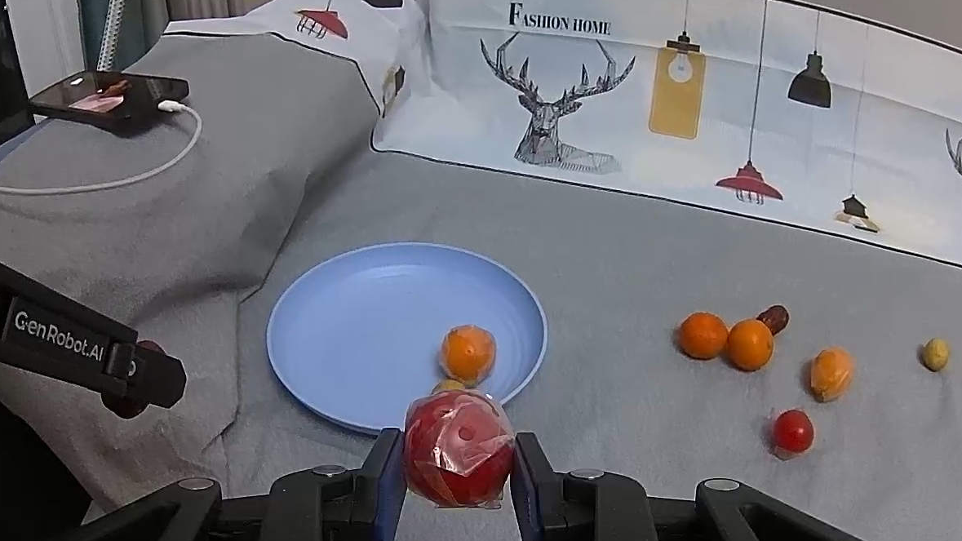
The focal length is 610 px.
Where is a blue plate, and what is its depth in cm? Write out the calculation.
Pixel: (353, 335)
Opposite edges: (271, 363), (538, 302)
Size in the image = √((538 − 271)² + (363 − 302)²) = 274 px
True size ≈ 19.6 cm
Depth = focal length × true size ÷ size in the image = 610 × 19.6 ÷ 274 = 43.6 cm
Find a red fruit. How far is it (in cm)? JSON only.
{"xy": [458, 454], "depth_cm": 12.6}
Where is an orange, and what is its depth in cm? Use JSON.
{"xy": [702, 335], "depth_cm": 42.1}
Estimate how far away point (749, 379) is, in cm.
41.3
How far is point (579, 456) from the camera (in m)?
0.36
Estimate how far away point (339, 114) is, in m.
0.56
